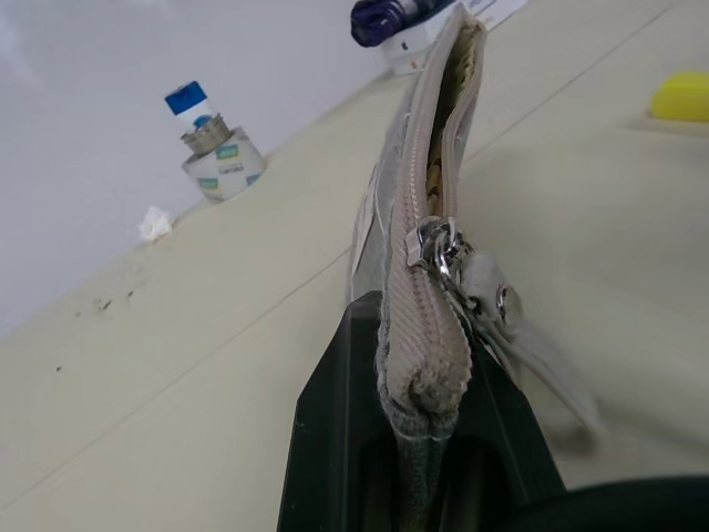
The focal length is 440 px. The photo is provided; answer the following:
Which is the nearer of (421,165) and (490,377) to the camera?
(490,377)

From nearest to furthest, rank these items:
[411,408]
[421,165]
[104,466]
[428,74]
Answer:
[411,408], [421,165], [428,74], [104,466]

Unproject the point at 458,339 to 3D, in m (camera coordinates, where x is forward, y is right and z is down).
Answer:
(0.063, 0.015, 0.010)

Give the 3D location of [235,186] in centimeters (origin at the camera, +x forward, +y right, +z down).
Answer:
(52.4, -14.1, -9.8)

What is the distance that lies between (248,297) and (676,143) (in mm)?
268

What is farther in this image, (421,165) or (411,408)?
(421,165)

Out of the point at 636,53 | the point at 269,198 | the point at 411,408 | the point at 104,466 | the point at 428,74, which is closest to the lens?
the point at 411,408

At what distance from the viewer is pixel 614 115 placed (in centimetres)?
26.0

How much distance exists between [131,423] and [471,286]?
0.849 feet

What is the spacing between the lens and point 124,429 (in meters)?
0.258

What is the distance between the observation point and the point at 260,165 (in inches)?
21.35

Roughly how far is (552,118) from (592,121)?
0.032m

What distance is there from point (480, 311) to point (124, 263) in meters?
0.573

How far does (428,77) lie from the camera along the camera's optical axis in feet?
0.379

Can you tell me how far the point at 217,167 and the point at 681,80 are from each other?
43.8cm

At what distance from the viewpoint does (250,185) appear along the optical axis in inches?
20.85

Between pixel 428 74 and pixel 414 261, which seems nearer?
pixel 414 261

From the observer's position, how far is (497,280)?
0.222 ft

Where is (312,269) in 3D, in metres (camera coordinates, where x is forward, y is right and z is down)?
(0.299, -0.027, 0.001)

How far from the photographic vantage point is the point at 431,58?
0.124m

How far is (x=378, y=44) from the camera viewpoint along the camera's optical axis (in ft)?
1.712

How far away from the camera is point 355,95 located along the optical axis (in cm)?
61.7

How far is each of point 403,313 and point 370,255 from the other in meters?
0.042
